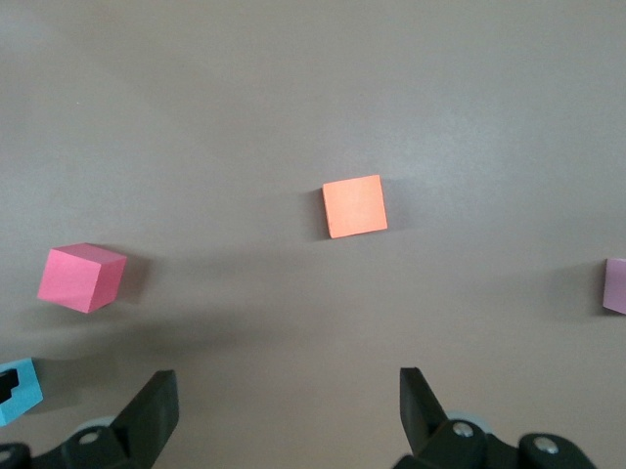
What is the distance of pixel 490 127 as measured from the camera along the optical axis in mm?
458

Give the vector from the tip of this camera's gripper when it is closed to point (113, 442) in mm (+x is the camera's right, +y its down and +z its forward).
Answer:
(-43, -4, -63)

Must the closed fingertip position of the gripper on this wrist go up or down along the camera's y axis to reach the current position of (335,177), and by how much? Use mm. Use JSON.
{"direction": "up", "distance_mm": 132}

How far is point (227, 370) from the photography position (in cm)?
48.3

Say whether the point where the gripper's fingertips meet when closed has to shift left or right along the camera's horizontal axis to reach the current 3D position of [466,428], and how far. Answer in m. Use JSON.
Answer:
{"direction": "right", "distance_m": 0.052}

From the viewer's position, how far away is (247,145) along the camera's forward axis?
462 millimetres

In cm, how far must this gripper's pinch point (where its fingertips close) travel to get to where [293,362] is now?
33.3

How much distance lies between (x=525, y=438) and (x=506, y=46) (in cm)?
48.3

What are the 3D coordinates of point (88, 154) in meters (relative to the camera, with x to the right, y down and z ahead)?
(-0.281, -0.101, 0.465)

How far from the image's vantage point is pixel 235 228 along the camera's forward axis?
470 mm

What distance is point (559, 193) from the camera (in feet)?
1.52

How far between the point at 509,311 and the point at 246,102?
416 millimetres

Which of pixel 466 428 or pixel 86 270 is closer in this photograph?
pixel 466 428

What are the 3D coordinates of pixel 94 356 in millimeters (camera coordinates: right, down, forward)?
(-285, 155, 483)

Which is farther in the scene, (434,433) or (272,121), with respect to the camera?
(272,121)

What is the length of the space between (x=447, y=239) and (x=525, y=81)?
0.21 m

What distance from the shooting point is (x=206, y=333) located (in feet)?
1.57

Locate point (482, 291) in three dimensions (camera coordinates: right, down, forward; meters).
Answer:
(0.209, 0.070, 0.472)

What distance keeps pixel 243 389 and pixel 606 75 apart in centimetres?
59.2

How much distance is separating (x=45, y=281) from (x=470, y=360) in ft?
1.68

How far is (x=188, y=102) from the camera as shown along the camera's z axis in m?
0.46

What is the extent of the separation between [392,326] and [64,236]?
42.9 cm

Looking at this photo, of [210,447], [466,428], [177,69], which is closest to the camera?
[466,428]

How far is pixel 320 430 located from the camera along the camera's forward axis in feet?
1.60

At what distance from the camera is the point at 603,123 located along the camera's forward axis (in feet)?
1.49

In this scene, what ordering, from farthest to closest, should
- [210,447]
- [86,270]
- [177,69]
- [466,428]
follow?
[210,447] → [177,69] → [86,270] → [466,428]

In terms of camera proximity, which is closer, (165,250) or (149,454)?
(149,454)
